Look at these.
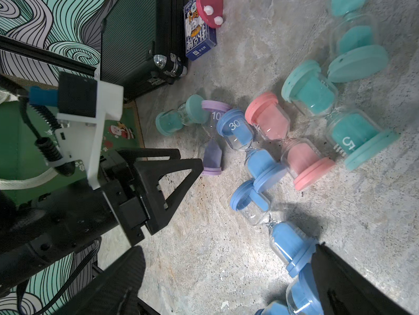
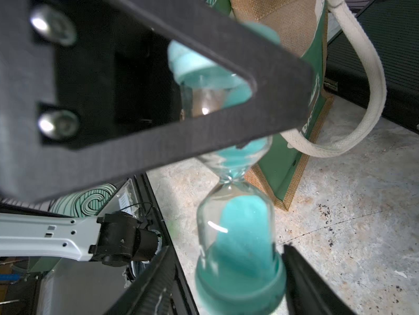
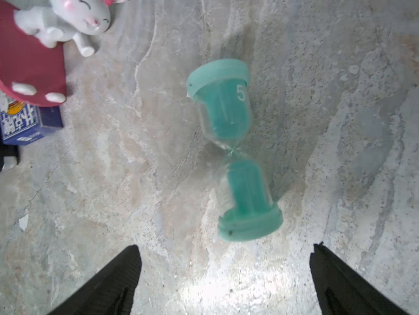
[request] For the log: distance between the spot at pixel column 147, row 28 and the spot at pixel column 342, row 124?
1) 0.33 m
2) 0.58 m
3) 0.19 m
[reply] 3
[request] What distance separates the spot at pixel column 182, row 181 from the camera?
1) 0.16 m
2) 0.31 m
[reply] 1
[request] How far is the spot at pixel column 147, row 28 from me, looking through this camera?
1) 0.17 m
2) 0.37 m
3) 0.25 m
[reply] 1
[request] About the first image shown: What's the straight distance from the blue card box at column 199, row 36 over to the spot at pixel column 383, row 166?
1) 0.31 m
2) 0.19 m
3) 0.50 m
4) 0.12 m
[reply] 1
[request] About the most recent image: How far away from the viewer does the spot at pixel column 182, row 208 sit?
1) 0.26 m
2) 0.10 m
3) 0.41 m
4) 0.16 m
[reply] 4
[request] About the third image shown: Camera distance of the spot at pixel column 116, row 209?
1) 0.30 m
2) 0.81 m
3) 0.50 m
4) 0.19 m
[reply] 4
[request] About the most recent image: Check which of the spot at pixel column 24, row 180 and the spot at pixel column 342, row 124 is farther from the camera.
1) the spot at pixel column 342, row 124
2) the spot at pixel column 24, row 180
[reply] 2
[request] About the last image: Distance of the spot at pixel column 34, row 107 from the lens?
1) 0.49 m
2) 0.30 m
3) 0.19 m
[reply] 3
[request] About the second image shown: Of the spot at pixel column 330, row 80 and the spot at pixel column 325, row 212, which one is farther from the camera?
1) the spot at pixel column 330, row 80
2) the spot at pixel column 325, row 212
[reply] 1
